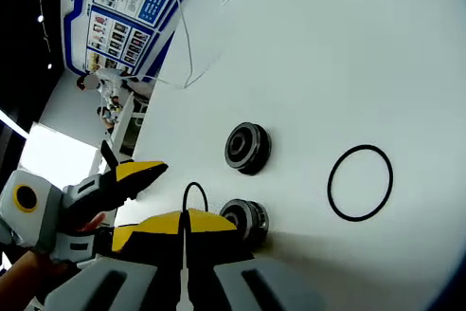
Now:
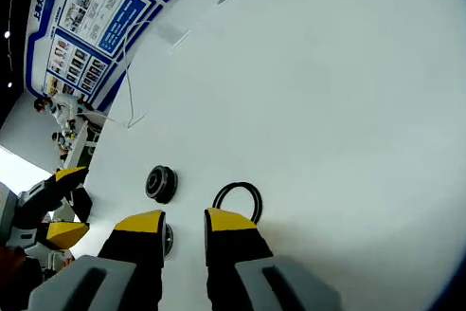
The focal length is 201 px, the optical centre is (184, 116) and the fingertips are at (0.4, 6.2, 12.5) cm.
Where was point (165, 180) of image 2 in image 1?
[258, 142]
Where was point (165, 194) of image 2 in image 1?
[256, 162]
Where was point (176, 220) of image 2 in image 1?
[272, 196]
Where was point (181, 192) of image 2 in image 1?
[277, 159]
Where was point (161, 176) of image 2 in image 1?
[251, 136]
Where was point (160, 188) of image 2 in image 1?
[251, 153]
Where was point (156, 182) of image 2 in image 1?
[245, 145]
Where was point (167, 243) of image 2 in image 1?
[261, 228]
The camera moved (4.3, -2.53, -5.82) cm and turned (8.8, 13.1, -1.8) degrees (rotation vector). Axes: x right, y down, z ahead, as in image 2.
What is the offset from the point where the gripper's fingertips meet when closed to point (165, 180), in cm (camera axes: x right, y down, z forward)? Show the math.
Same point in image 1: (258, 142)
Lens distortion: too large to triangulate
Depth by eye ≈ 21.1 cm
Right of the camera ≈ -2.1 cm
Down from the camera ≈ 7.0 cm
From the fingertips = (right, down, depth) - fingertips = (-2.1, 7.0, 21.1) - (0.4, 6.2, 12.5) = (-2.5, 0.8, 8.6) cm
Is that point where the fingertips would close? no
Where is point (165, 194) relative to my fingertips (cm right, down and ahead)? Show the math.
Same point in image 1: (256, 162)
Lens distortion: too large to triangulate
Depth by eye ≈ 21.0 cm
Right of the camera ≈ -2.2 cm
Down from the camera ≈ 8.7 cm
From the fingertips = (right, down, depth) - fingertips = (-2.2, 8.7, 21.0) - (0.4, 6.2, 12.5) = (-2.6, 2.5, 8.5) cm
Is that point where the fingertips would close? no
